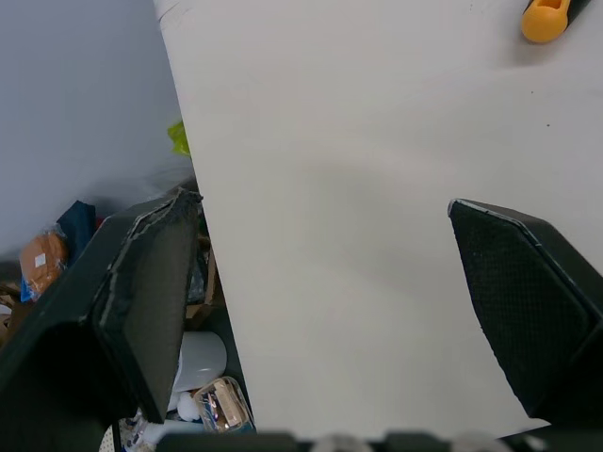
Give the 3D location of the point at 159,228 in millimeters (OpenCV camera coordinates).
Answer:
(-27, 0, 71)

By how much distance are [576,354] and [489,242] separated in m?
0.029

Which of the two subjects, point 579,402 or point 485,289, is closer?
point 579,402

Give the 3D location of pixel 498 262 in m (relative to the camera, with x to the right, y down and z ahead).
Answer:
(0.042, 0.008, 0.079)

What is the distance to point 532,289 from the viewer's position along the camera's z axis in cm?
6.8

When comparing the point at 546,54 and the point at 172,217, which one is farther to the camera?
the point at 546,54

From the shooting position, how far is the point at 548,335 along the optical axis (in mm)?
63

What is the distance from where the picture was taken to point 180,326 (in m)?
0.080

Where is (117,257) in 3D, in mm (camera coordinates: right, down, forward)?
(-30, 5, 60)

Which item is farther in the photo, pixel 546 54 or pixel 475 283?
pixel 546 54

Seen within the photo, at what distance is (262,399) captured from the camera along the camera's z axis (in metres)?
0.213

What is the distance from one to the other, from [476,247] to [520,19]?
184mm

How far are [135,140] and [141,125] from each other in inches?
1.65

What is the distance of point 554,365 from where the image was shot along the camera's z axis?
62 mm

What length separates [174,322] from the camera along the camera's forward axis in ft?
0.249

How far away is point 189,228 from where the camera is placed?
0.300ft

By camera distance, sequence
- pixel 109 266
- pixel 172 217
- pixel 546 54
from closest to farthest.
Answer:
1. pixel 109 266
2. pixel 172 217
3. pixel 546 54

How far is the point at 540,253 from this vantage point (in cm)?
6.7

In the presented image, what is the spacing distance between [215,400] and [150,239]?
99.4cm

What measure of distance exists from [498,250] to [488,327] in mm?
18

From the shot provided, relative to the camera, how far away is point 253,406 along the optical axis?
0.215 metres

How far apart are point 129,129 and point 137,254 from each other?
0.851m

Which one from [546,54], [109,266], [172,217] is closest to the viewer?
[109,266]
